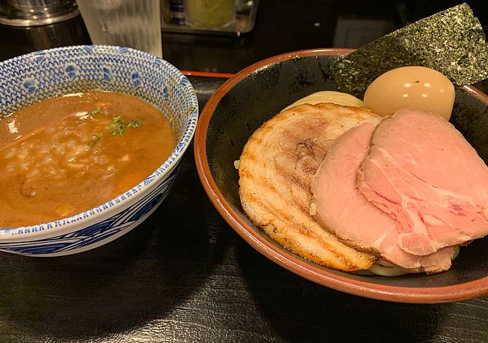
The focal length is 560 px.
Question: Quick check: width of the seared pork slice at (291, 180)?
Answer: Somewhere near 0.085 m.

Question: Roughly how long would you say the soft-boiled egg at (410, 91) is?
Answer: Somewhere around 0.057 m.

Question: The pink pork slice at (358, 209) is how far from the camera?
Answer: About 0.297 m from the camera.

